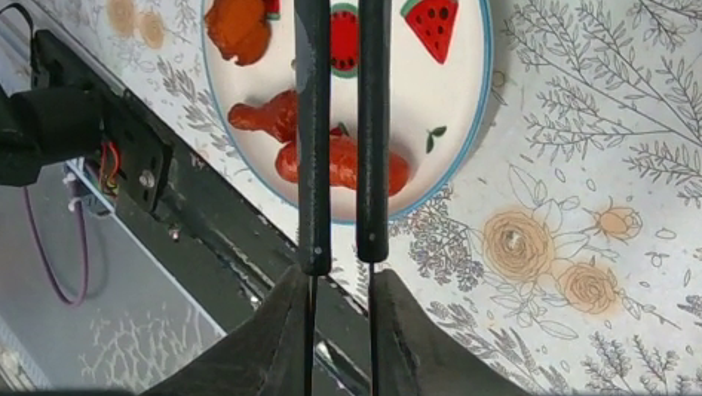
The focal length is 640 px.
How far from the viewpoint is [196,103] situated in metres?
0.474

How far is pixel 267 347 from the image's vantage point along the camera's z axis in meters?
0.092

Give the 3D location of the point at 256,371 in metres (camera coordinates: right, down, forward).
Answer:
(-0.012, 0.023, 0.083)

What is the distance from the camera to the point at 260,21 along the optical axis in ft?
1.270

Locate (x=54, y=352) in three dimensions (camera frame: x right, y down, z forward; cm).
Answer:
(-35.5, 18.5, 76.2)

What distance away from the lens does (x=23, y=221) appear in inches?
28.32

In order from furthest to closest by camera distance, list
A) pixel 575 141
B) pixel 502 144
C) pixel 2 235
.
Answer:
pixel 2 235
pixel 502 144
pixel 575 141

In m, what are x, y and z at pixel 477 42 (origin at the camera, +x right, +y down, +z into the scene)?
(0.061, -0.075, 0.310)

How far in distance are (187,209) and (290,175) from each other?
15.9 cm

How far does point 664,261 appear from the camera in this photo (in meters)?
0.296

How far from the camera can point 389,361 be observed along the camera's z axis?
0.094 metres

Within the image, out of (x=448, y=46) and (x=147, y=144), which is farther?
(x=147, y=144)

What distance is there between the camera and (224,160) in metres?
0.472

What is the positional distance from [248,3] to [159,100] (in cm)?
15.8

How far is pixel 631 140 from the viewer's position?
0.951ft

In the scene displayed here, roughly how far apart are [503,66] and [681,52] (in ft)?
0.264

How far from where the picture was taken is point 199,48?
1.494 ft

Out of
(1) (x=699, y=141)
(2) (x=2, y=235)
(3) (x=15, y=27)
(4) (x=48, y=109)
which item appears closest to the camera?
(1) (x=699, y=141)

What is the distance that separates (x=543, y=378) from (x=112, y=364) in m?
0.487

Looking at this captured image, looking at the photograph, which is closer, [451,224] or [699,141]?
[699,141]

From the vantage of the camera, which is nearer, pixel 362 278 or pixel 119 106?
pixel 362 278

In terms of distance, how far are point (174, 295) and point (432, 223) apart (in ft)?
0.928

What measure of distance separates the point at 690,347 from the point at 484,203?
0.119 meters
